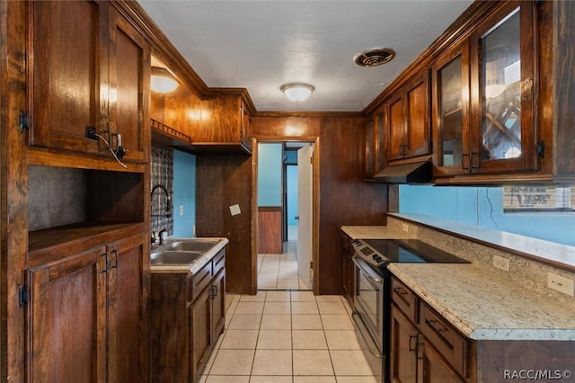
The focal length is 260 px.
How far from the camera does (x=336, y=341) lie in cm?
246

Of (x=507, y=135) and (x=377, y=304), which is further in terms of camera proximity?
(x=377, y=304)

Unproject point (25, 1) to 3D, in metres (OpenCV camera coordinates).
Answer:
(-0.83, -0.60, 0.83)

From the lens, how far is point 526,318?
105 cm

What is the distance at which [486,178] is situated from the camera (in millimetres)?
1435

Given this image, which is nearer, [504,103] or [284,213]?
[504,103]

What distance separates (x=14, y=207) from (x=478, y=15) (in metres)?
2.21

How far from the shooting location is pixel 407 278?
1.54 m

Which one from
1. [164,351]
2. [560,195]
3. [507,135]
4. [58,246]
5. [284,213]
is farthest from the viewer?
[284,213]

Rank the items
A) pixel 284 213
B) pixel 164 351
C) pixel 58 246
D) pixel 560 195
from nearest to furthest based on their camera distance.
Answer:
1. pixel 58 246
2. pixel 164 351
3. pixel 560 195
4. pixel 284 213

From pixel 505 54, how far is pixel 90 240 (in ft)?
7.05

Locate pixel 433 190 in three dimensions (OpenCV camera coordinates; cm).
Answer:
(181, -2, 326)

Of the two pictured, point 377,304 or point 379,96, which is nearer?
point 377,304

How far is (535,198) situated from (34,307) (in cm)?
409

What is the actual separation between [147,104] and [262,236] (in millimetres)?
4174

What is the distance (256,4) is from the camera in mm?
1397

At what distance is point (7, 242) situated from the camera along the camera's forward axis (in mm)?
806

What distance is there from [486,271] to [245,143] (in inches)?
94.6

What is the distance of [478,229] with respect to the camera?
213 cm

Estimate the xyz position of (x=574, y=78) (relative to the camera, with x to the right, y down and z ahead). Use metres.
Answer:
(1.16, -0.46, 1.07)

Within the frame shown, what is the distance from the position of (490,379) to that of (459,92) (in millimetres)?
1501

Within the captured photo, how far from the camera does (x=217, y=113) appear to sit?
2.70 meters

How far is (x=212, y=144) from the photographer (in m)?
2.67
